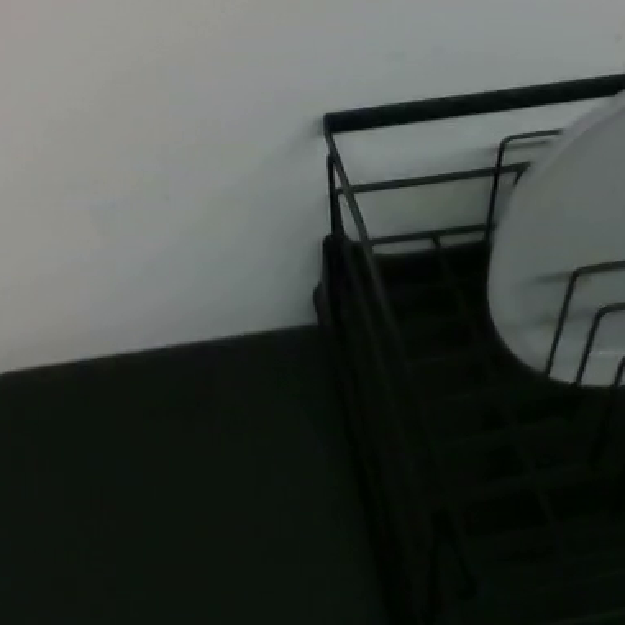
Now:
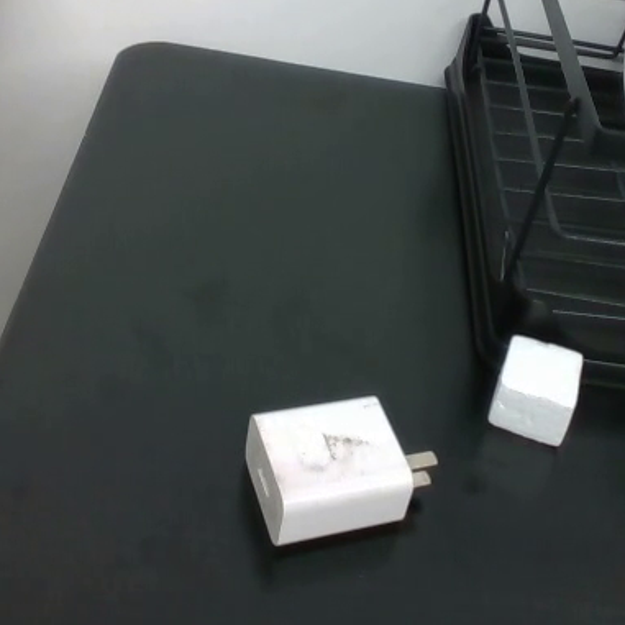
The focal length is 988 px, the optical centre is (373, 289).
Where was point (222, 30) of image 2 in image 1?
[64, 325]
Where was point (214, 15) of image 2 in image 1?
[51, 314]
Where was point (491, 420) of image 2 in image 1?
out of view
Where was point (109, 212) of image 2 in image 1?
out of view
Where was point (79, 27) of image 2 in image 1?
out of view
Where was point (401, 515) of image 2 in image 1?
out of view
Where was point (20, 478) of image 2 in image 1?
out of view
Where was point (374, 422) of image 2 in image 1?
out of view
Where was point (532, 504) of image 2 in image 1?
out of view
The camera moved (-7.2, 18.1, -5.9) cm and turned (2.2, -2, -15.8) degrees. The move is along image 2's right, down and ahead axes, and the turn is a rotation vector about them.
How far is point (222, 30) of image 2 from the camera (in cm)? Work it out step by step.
Match in image 1: (64, 325)
Lens distortion: small
Without the rotation = (64, 325) rotated by (-2.2, 2, 15.8) degrees = (98, 282)
Shift in y = 282 − 30 = 252 px
Pixels from centre = 282 − 289 = -7 px
Depth = (focal length × move down − pixels from centre × move ahead) / shift = (988 × 18.1 − (-7) × (-5.9)) / 252 = (17882.8 − 41.3) / 252 = 17841.5 / 252 = 70.8 cm
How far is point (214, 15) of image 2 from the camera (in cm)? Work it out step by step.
Match in image 1: (51, 314)
Lens distortion: small
Without the rotation = (51, 314) rotated by (-2.2, 2, 15.8) degrees = (88, 268)
Shift in y = 268 − 15 = 253 px
Pixels from centre = 268 − 289 = -21 px
Depth = (focal length × move down − pixels from centre × move ahead) / shift = (988 × 18.1 − (-21) × (-5.9)) / 253 = (17882.8 − 123.9) / 253 = 17758.9 / 253 = 70.2 cm
